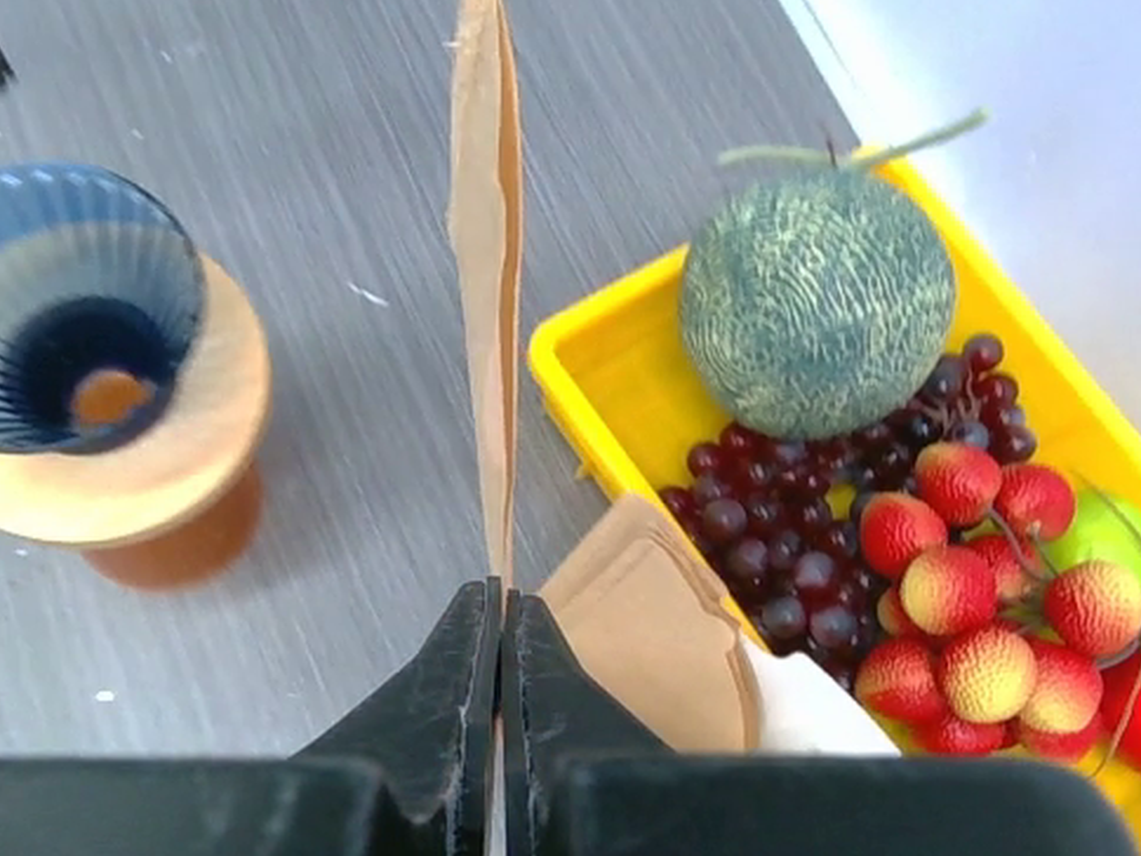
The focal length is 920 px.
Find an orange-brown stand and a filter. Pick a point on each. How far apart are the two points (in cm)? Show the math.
Orange-brown stand: at (161, 513), depth ≈ 30.7 cm
Filter: at (34, 285), depth ≈ 30.8 cm
Gap across the image ≈ 8.9 cm
Depth gap = 30.8 − 30.7 = 0.1 cm
Straight-line distance = √(gap across the image² + depth gap²) = √(8.9² + 0.1²) = 8.9 cm
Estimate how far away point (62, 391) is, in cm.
33.2
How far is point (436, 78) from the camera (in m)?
0.546
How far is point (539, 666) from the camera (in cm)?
10.7
